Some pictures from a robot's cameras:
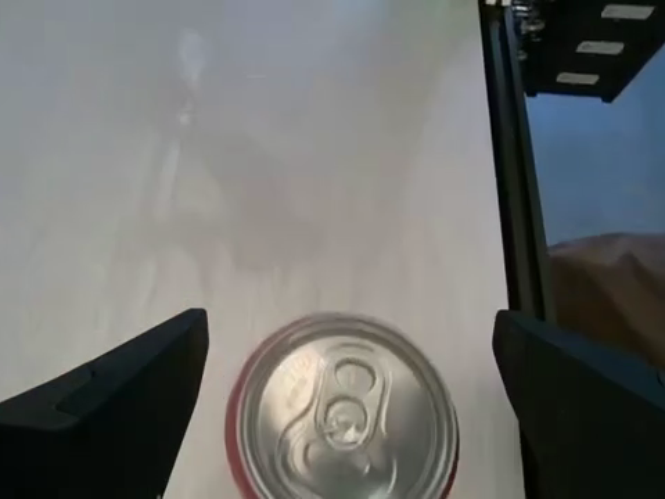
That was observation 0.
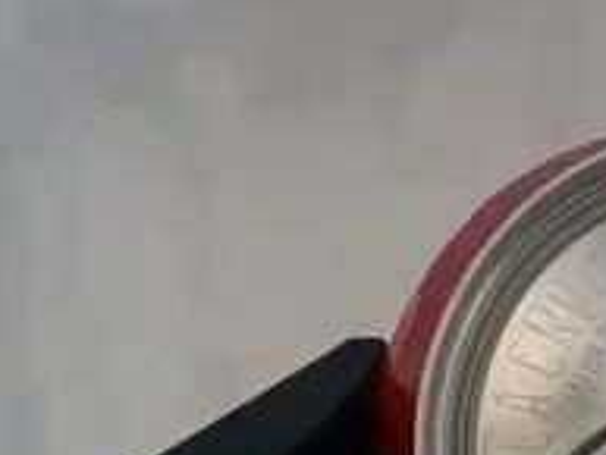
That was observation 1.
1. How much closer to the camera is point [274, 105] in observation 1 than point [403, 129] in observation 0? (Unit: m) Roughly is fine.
0.09
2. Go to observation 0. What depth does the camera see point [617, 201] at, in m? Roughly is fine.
1.19
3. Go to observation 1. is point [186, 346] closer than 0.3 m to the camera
Yes
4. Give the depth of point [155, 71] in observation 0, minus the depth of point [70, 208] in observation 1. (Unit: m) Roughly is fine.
0.09
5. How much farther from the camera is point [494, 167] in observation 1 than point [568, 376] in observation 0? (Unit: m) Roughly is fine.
0.13
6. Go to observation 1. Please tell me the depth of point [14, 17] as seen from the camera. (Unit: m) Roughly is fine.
0.24
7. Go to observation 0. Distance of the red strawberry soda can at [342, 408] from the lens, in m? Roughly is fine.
0.23
